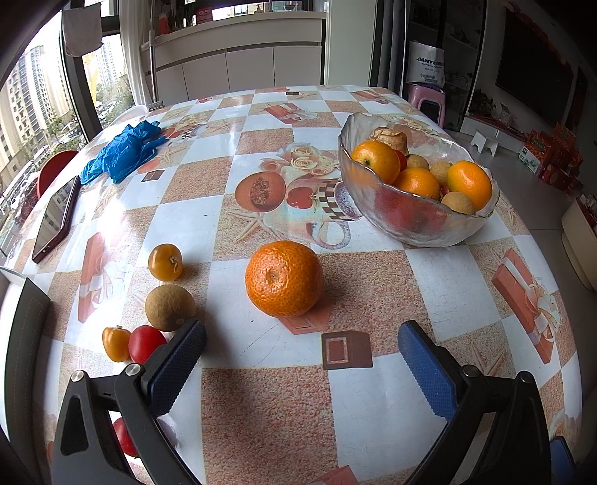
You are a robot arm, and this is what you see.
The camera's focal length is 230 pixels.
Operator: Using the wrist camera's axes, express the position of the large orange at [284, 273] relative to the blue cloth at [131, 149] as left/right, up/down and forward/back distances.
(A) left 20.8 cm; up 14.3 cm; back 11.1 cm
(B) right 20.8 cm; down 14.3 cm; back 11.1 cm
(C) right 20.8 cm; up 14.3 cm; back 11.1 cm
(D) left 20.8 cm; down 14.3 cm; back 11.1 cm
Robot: B
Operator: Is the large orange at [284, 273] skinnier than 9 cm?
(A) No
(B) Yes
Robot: B
